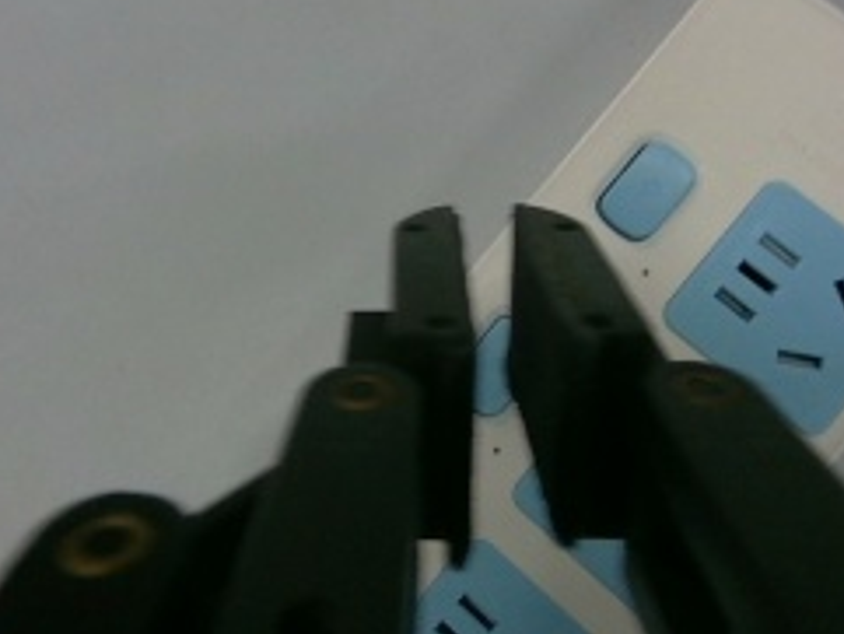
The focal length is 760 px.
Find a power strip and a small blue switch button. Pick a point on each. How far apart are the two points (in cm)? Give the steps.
Power strip: pixel (796, 190), depth ≈ 13.7 cm
Small blue switch button: pixel (653, 183), depth ≈ 14.0 cm
Offset in the image plane ≈ 2.6 cm
Depth offset = 14.0 − 13.7 = 0.3 cm
Straight-line distance = √(offset in the image plane² + depth offset²) = √(2.6² + 0.3²) = 2.6 cm
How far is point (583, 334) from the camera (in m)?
0.076
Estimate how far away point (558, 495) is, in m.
0.078
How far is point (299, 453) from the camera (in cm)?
6.3
